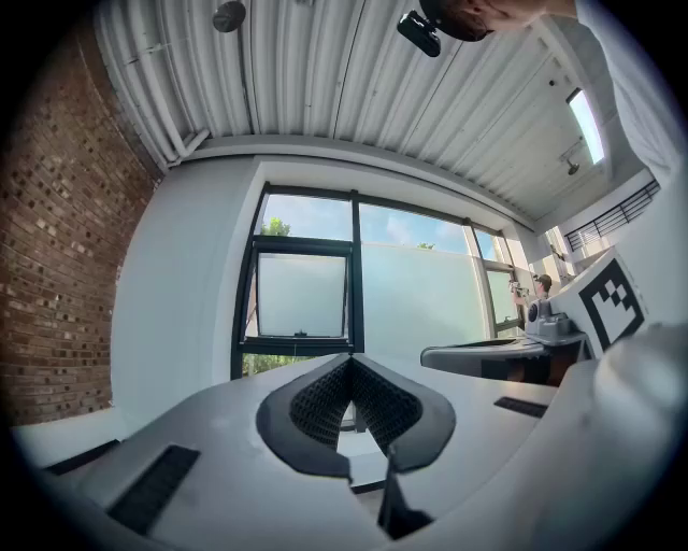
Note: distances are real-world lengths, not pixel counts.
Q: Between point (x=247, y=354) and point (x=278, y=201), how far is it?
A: Approximately 1.46 m.
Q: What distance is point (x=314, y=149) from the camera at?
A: That's 1.25 m.
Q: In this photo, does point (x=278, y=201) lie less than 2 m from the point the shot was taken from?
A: Yes.
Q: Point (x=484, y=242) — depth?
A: About 1.98 m from the camera.
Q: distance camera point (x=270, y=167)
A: About 1.29 m.
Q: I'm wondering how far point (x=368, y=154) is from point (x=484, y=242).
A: It comes to 2.06 m.
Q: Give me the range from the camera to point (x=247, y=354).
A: Looks like 1.10 m.
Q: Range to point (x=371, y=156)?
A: That's 1.34 m.
